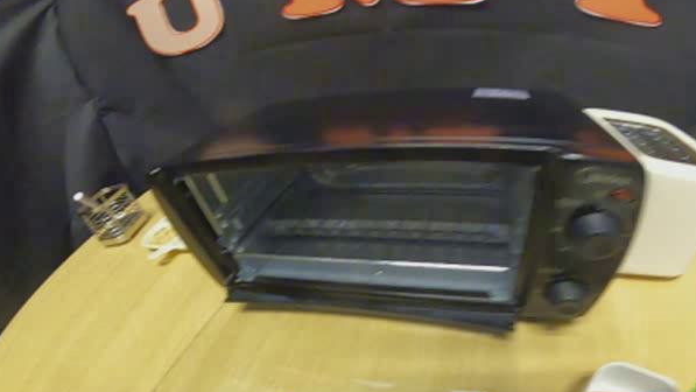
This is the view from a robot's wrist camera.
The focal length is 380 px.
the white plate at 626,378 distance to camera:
20.4 centimetres
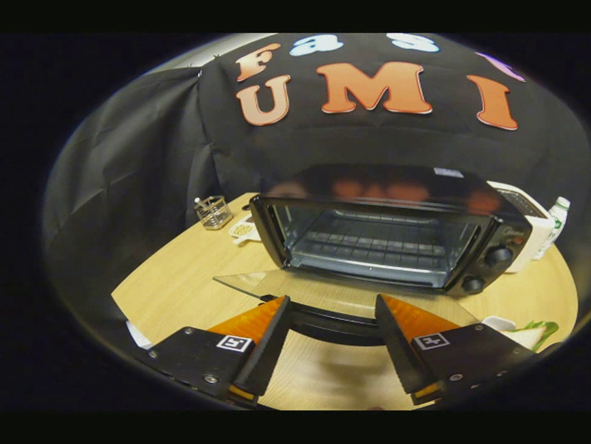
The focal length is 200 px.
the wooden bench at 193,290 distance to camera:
45.1 centimetres
